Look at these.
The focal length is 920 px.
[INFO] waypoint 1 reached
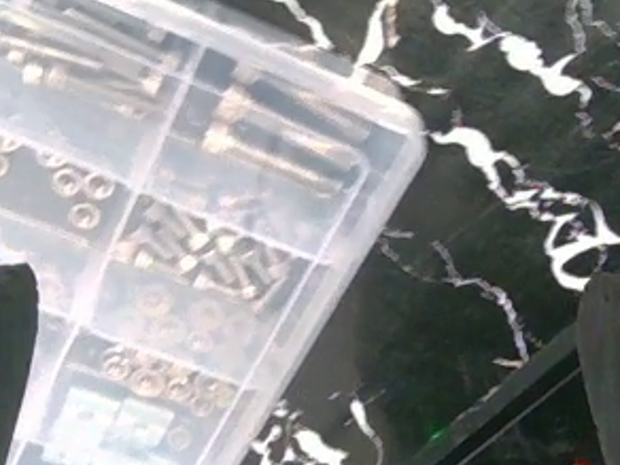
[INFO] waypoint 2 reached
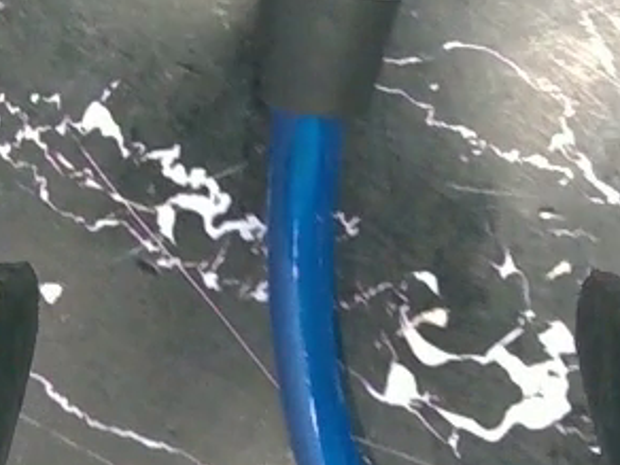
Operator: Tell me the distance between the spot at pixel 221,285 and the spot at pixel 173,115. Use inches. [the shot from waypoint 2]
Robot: I get 1.4 inches.
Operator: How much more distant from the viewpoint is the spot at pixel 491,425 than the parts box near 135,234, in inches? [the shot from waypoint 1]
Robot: 3.8 inches behind.
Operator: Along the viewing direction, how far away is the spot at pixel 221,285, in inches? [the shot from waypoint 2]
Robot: It's about 7.3 inches away.
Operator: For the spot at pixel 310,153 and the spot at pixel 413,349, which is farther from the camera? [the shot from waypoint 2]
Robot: It's the spot at pixel 413,349.
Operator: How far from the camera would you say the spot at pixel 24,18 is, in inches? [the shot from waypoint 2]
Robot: About 6.6 inches from the camera.
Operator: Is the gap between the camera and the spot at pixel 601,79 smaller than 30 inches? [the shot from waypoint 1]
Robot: Yes
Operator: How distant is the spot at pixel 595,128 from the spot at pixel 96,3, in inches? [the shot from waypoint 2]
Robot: It's about 3.8 inches.
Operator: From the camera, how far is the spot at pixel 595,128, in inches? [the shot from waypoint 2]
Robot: Looks like 6.9 inches.
